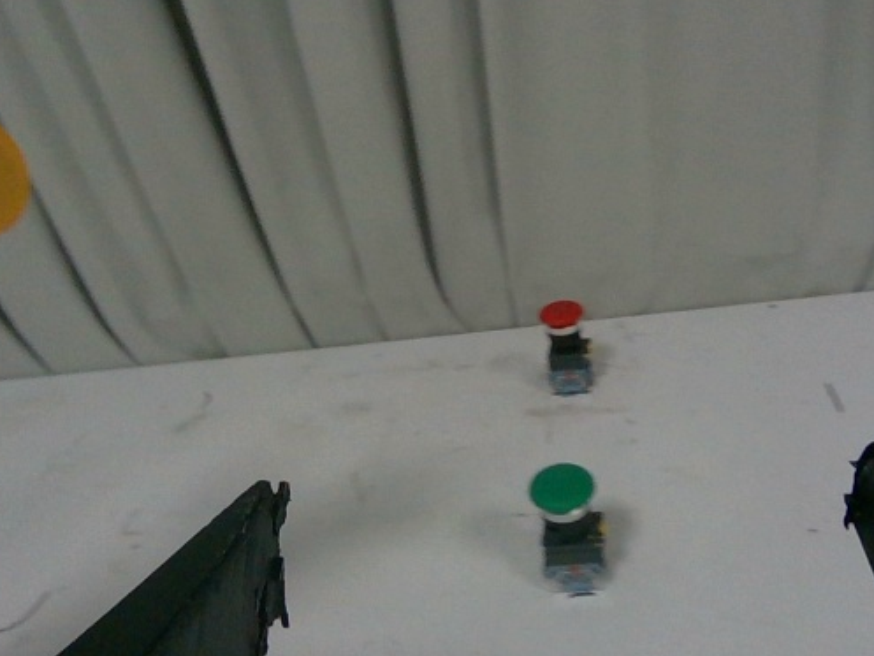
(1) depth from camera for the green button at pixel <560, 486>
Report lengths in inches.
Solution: 15.8 in
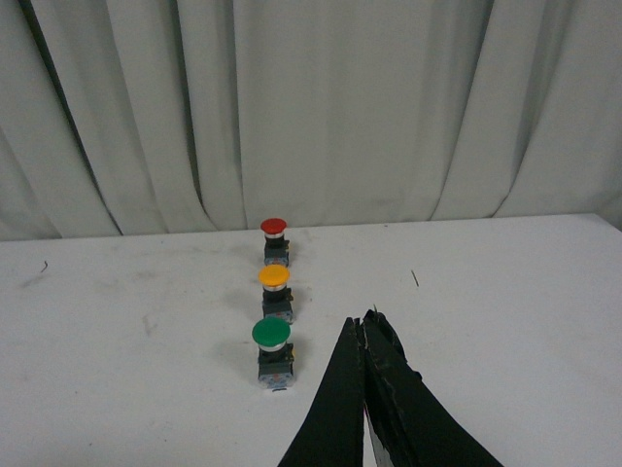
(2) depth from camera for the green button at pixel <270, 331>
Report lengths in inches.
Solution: 15.3 in
